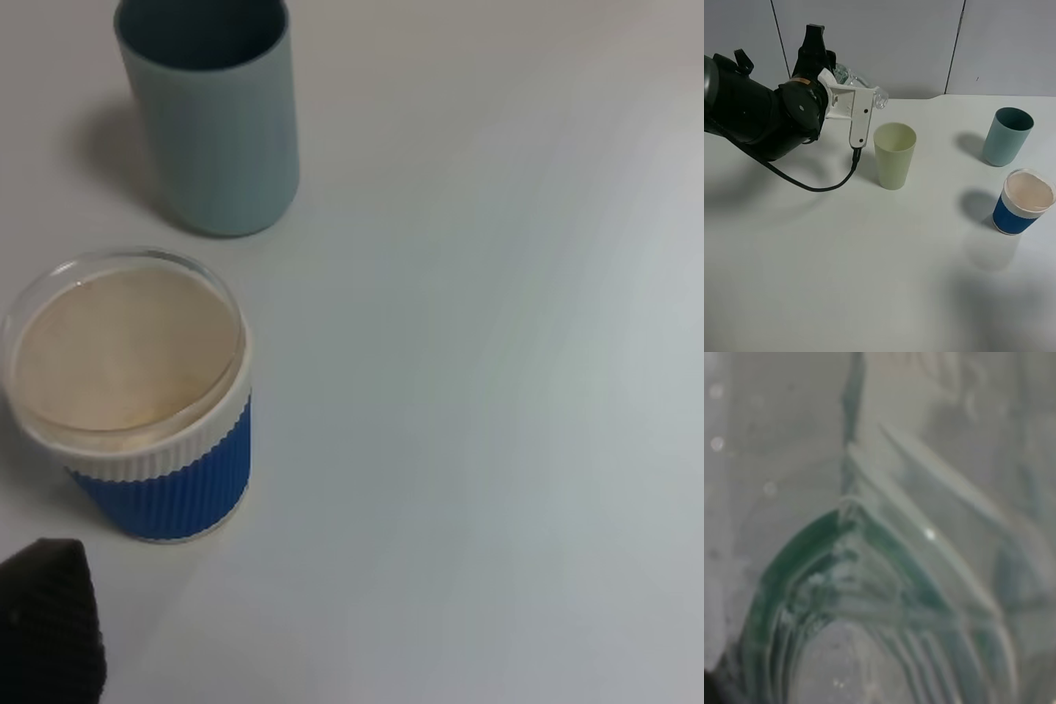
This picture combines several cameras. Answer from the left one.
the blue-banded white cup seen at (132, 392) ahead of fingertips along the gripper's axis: 21cm
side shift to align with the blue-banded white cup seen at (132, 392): 12cm left
